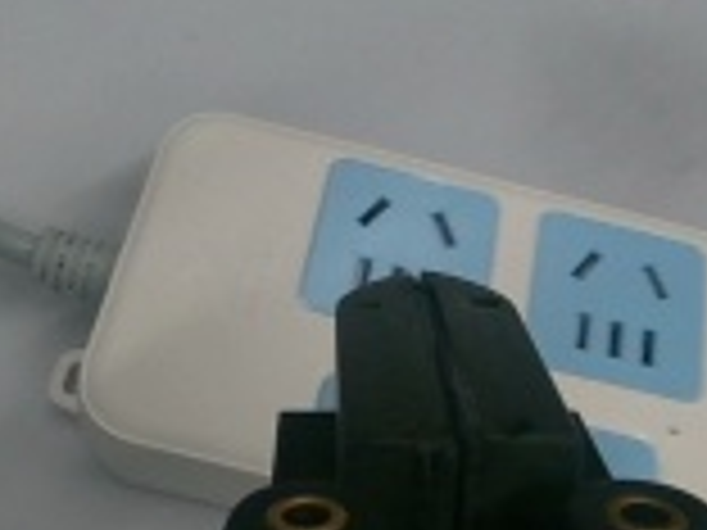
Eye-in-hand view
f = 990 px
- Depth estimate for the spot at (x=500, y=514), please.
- About 8 cm from the camera.
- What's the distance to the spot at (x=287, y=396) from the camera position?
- Close to 17 cm.
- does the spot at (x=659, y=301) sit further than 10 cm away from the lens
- yes
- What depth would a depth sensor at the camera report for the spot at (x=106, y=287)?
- It's about 19 cm away.
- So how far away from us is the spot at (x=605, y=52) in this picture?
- Approximately 26 cm.
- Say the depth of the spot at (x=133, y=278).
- Its depth is about 18 cm.
